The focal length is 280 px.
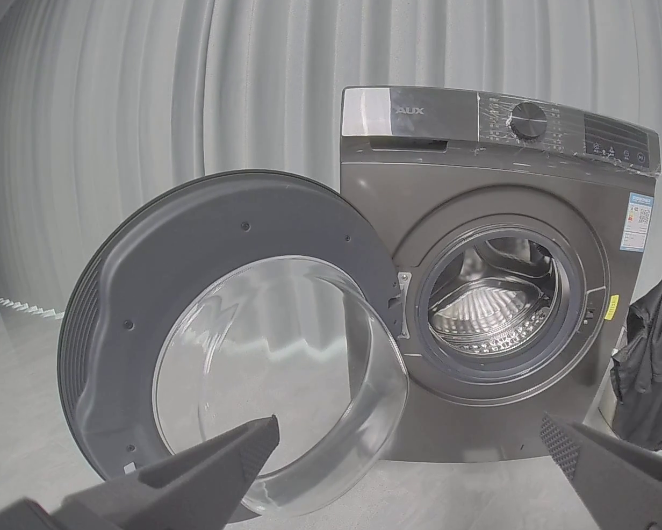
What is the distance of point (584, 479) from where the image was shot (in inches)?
1.82

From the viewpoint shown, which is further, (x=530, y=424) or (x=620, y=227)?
(x=530, y=424)

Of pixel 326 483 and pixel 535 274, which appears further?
pixel 535 274

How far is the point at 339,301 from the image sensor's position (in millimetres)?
367

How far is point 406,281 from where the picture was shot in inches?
19.24

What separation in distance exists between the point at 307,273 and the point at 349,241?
69 mm

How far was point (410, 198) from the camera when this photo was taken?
0.441 m

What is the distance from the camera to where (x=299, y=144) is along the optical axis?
3.293 ft

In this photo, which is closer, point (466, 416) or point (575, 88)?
point (466, 416)

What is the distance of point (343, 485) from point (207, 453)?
0.334 meters

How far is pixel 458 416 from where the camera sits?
21.04 inches

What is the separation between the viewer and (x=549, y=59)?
677mm

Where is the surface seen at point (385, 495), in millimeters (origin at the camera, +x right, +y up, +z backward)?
(102, -568, -552)

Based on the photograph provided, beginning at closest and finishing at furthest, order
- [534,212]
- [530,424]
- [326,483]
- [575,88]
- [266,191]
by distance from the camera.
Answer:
[266,191] < [326,483] < [534,212] < [530,424] < [575,88]

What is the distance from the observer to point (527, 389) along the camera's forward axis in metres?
0.472

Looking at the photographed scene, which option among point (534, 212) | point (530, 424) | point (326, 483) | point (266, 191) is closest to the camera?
point (266, 191)

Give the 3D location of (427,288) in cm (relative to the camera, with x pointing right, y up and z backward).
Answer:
(17.2, -4.2, -47.9)

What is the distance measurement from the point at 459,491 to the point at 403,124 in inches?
32.29

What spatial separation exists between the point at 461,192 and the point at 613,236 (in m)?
0.317

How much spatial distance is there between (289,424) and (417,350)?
0.292m

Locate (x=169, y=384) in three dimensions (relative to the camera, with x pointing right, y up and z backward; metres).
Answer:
(-0.156, -0.107, -0.241)

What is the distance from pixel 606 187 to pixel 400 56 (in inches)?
31.72

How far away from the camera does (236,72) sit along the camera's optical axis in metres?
0.955
